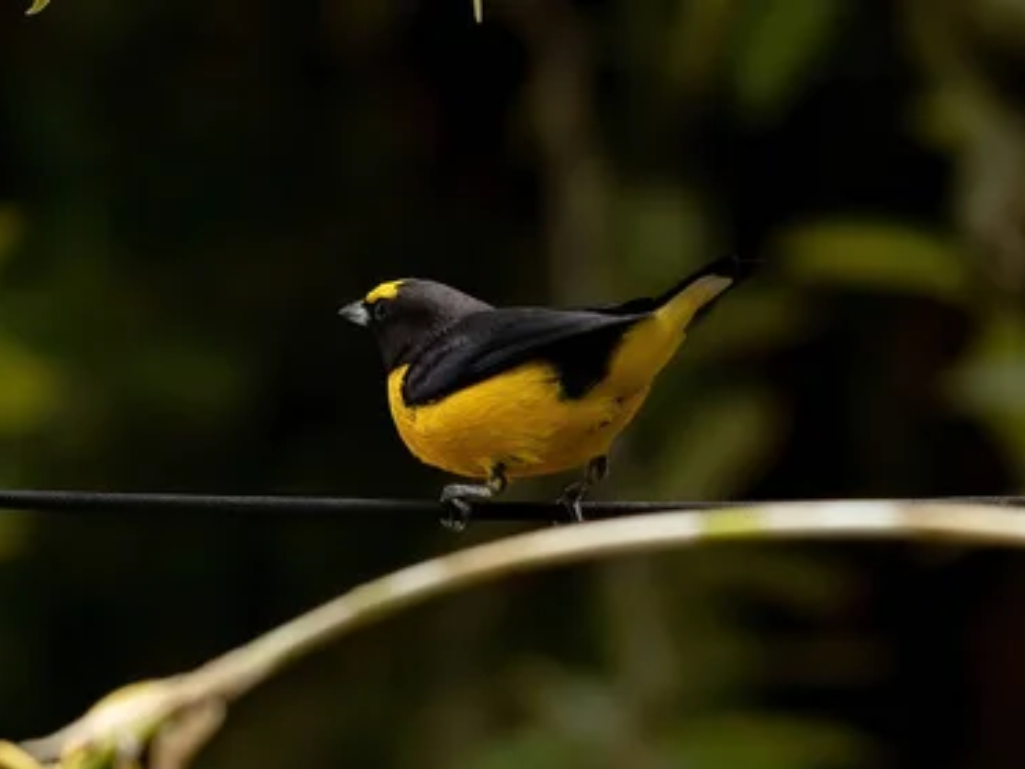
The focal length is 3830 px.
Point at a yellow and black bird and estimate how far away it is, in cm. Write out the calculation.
Location: (524, 378)
Opposite edges: (389, 403), (745, 277)
Size in pixels = sqrt((745 - 389)^2 + (403 - 277)^2) = 378 px
Physical size ≈ 9.0 cm
Depth = focal length * physical size / size in pixels = 3830 * 9.0 / 378 = 91.2 cm
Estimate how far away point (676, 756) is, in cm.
132.1
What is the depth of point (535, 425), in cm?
91.0
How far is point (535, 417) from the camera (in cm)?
90.9
